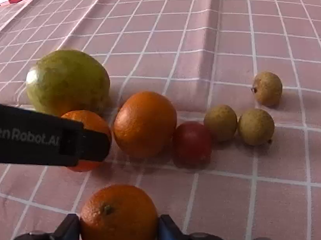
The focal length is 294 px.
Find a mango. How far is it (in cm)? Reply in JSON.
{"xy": [68, 83], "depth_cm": 20.8}
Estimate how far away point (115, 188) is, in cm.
13.6
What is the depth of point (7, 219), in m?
0.206
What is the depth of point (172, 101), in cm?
23.1
